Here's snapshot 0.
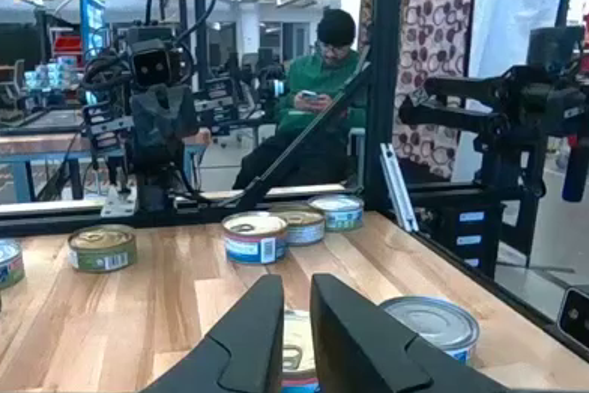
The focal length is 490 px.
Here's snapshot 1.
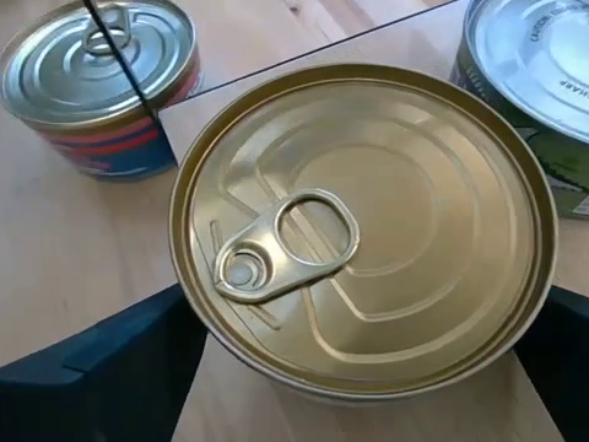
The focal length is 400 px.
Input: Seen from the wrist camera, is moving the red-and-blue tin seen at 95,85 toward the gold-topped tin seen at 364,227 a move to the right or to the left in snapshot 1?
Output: Right.
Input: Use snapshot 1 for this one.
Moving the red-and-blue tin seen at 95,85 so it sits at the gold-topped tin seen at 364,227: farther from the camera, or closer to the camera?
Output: Closer.
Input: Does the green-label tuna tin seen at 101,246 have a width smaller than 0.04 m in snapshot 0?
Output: No.
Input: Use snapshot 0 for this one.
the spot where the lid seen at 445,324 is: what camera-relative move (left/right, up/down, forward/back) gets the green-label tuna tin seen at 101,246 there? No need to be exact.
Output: 0.34 m right / 0.05 m down / 0.19 m back.
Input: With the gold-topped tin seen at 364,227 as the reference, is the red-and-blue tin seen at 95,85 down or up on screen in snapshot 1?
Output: Up.
